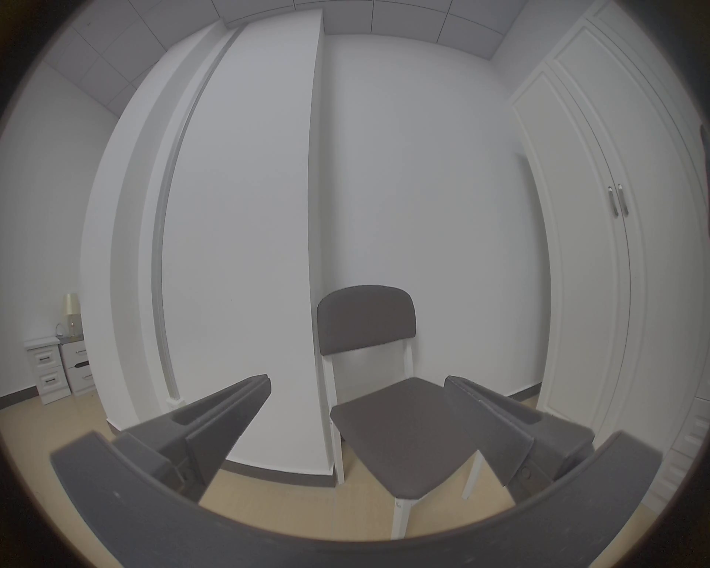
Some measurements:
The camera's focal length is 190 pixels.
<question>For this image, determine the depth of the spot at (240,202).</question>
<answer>20.9 inches</answer>
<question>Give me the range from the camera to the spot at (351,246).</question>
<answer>32.4 inches</answer>
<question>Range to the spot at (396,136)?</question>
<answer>32.6 inches</answer>
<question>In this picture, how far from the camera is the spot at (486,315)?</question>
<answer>33.4 inches</answer>
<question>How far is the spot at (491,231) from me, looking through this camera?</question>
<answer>33.4 inches</answer>
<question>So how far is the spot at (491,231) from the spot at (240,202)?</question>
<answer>44.4 inches</answer>
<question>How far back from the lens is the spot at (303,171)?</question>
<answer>21.2 inches</answer>
